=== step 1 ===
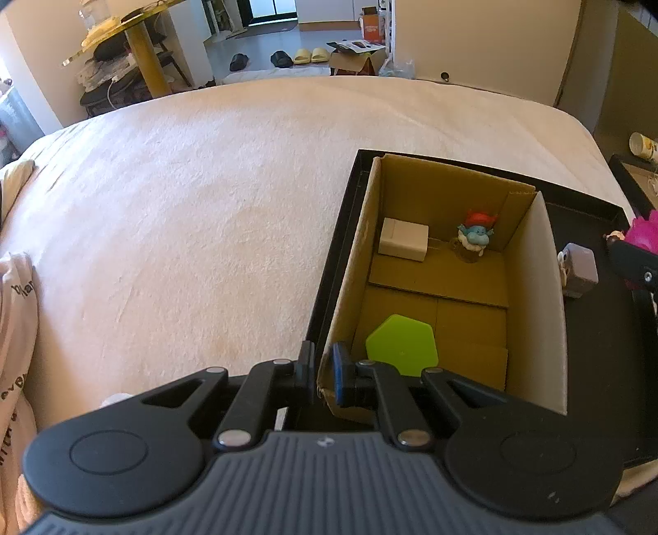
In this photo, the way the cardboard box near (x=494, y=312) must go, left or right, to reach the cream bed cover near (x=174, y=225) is left.
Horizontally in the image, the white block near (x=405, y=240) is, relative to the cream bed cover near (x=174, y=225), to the right.
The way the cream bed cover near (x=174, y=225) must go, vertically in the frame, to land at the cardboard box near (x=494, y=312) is down.
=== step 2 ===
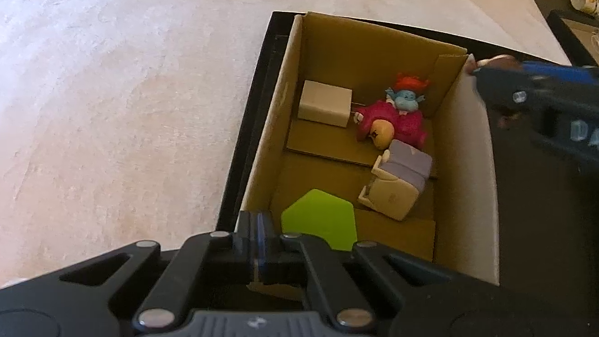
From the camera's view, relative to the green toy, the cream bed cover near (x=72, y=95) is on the left.
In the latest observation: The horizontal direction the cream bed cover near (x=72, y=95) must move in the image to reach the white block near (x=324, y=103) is right.
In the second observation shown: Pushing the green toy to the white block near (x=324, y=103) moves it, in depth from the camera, farther
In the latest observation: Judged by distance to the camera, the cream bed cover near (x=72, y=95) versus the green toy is farther.
